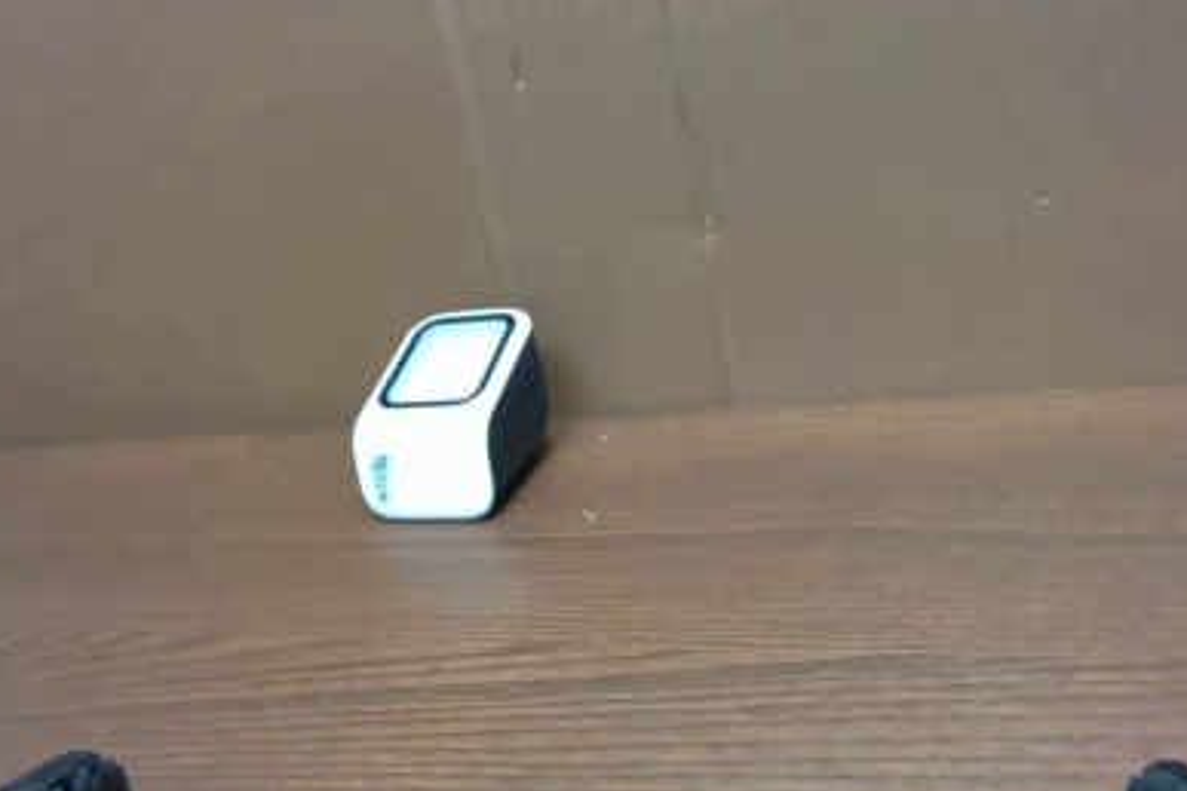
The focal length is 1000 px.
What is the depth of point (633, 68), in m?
0.590
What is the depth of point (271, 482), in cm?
68.8
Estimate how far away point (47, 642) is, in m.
0.539
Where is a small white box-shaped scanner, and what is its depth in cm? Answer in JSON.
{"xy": [452, 409], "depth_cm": 57.2}
